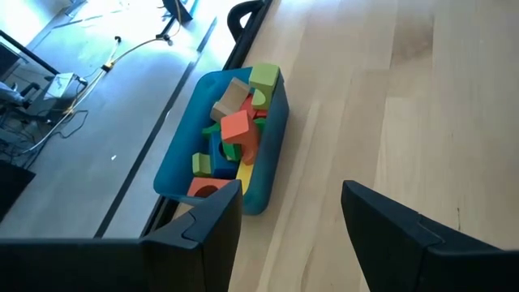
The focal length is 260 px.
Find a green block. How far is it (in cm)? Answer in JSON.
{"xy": [200, 158], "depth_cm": 34.5}
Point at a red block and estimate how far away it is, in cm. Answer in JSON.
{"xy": [240, 133], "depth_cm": 26.1}
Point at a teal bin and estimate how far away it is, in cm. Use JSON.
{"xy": [173, 178], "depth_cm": 32.4}
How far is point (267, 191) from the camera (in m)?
0.305
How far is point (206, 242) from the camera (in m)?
0.062
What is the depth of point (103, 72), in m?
2.726
